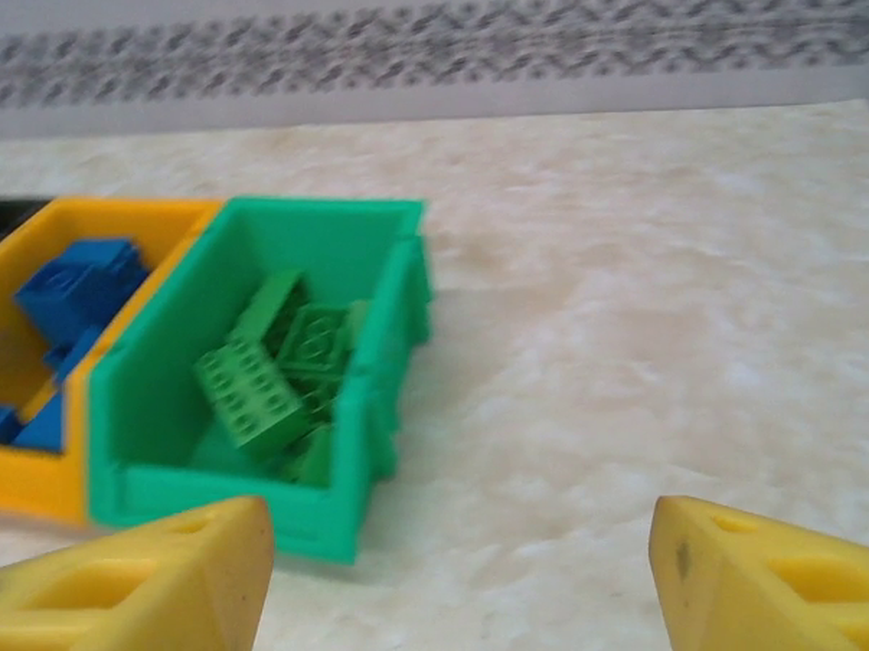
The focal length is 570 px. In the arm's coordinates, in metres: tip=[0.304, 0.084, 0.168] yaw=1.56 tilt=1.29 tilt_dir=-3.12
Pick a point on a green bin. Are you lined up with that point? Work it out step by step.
Green bin: at (307, 507)
Going straight down, the gripper lands: below the picture
Offset right in the picture: about -0.073 m
Offset up in the picture: about 0.070 m
Picture right, in the arm's axes = (cos(yaw), sin(yaw)) = (cos(1.56), sin(1.56)) = (0.011, 1.000)
Picture up, in the arm's axes = (-sin(yaw), cos(yaw)) = (-1.000, 0.011)
Move = offset right * picture right + offset up * picture up = -0.073 * (0.011, 1.000) + 0.070 * (-1.000, 0.011) = (-0.071, -0.072) m
New position = tip + move = (0.304, 0.084) + (-0.071, -0.072) = (0.233, 0.012) m
Length of the move = sqrt((-0.071)^2 + (-0.072)^2) = 0.101 m
Lined up (within 0.02 m)? 0.101 >= 0.02, so no
